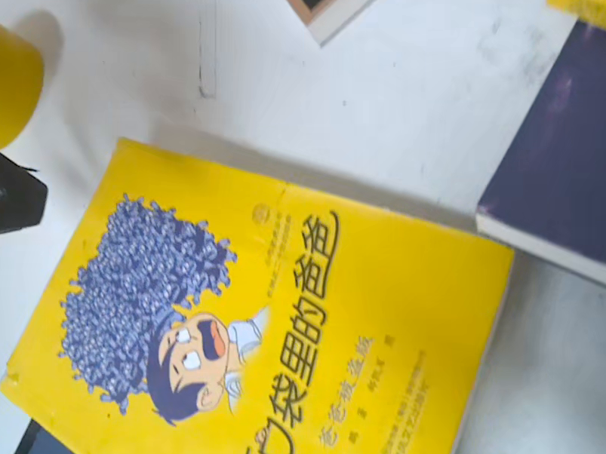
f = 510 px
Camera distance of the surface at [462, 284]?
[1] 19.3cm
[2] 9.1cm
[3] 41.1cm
[1] 19.3cm
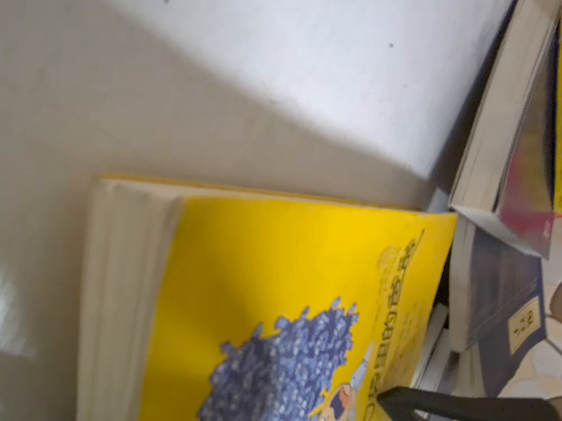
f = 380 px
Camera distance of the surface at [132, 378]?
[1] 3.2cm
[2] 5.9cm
[2] 5.9cm
